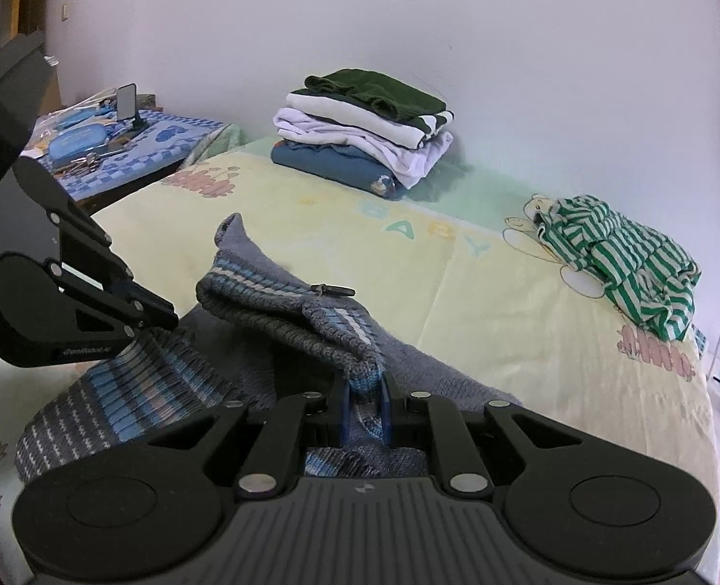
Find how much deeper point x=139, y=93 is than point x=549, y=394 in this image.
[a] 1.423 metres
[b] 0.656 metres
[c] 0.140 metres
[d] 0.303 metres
[b] 0.656 metres
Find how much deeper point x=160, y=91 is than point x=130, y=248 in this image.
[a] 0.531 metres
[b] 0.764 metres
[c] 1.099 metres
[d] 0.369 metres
[a] 0.531 metres
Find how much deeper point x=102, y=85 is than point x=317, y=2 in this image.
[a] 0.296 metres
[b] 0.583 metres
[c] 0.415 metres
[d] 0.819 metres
[c] 0.415 metres
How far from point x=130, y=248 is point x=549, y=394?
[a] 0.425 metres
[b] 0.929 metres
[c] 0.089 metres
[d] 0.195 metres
[a] 0.425 metres
